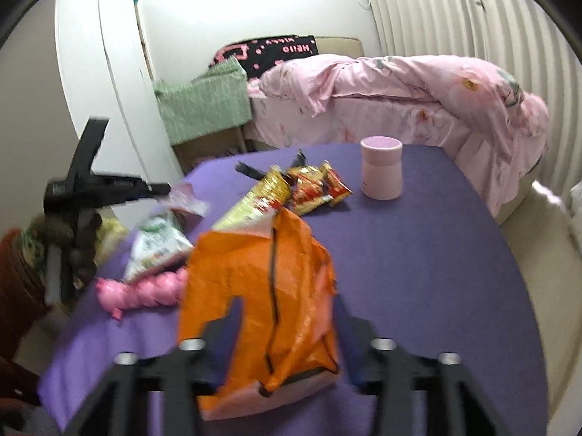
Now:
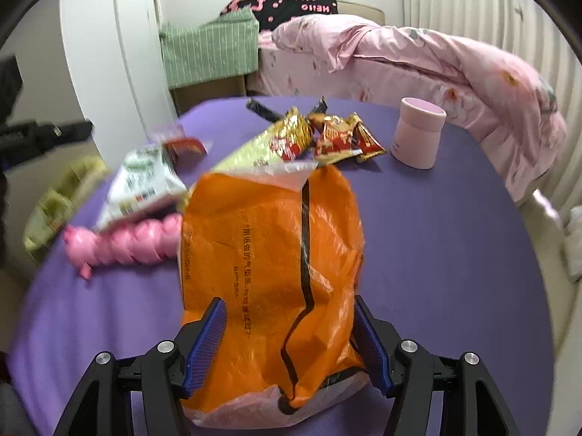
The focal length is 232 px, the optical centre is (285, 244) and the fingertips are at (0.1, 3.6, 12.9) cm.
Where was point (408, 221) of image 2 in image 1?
[372, 249]
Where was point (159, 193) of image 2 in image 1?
[172, 251]
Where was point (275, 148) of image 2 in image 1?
[258, 206]
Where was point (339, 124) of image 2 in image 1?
[314, 174]
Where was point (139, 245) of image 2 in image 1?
[160, 291]
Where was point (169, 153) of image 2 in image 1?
[177, 216]
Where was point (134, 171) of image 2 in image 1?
[150, 233]
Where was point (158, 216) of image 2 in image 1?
[173, 269]
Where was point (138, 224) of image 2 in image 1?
[157, 275]
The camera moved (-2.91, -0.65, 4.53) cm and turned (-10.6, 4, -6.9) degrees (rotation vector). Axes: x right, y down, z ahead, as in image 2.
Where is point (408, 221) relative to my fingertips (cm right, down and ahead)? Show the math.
Match in image 1: (372, 249)
Lens distortion: too large to triangulate
Depth by eye: about 16.4 cm
Right of the camera: about 9.7 cm
Down from the camera: about -1.8 cm
From the fingertips = (right, down, depth) - fingertips = (9.7, -1.8, 16.4) - (0.1, 3.6, 12.9) = (9.6, -5.4, 3.5) cm
Between the fingers? no
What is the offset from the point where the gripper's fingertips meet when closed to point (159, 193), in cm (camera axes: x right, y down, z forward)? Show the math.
Match in image 1: (172, 251)
Lens distortion: too large to triangulate
Depth by eye: about 15.2 cm
Right of the camera: about -9.5 cm
Down from the camera: about -3.8 cm
From the fingertips = (right, down, depth) - fingertips = (-9.5, -3.8, 15.2) - (0.1, 3.6, 12.9) = (-9.6, -7.4, 2.3) cm
Between the fingers? no
